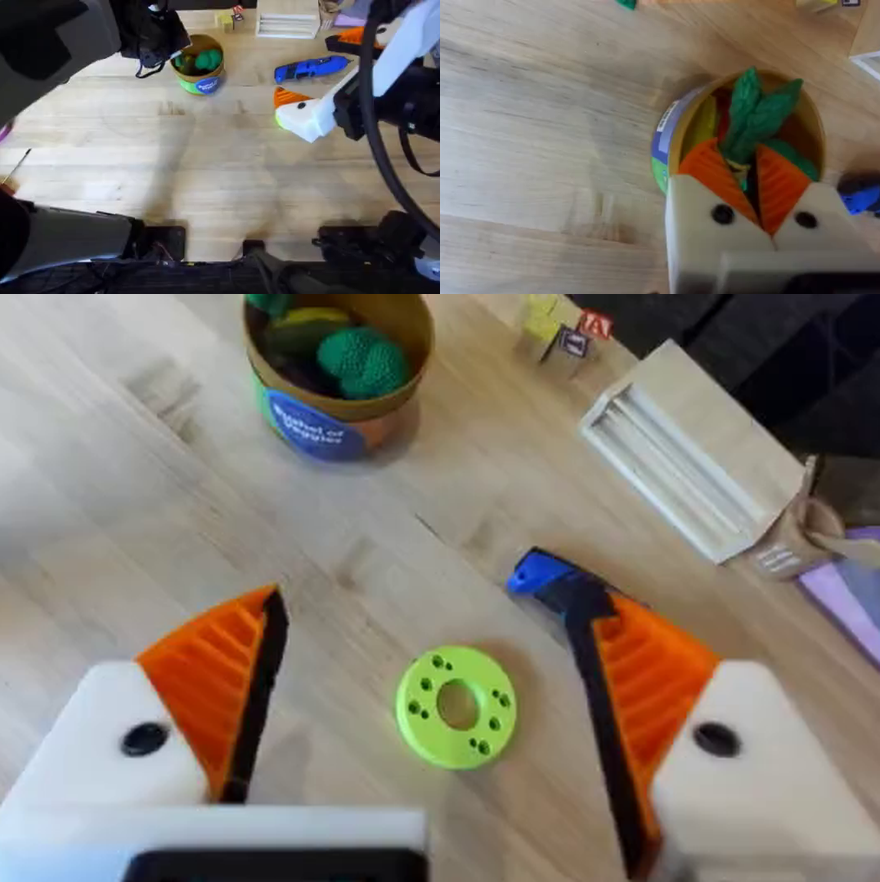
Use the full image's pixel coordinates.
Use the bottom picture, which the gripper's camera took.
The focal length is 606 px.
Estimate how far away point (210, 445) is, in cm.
48.5
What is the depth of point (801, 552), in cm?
53.2
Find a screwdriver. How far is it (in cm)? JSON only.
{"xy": [556, 579], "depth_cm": 47.5}
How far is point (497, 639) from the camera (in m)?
0.482
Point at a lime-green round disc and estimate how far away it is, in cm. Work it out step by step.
Location: (455, 707)
Opposite edges: (429, 652), (483, 763)
Apparent size = sqrt((483 - 429)^2 + (763 - 652)^2) = 123 px
Real size: about 8.7 cm
Depth = focal length * real size / apparent size = 606 * 8.7 / 123 = 42.9 cm
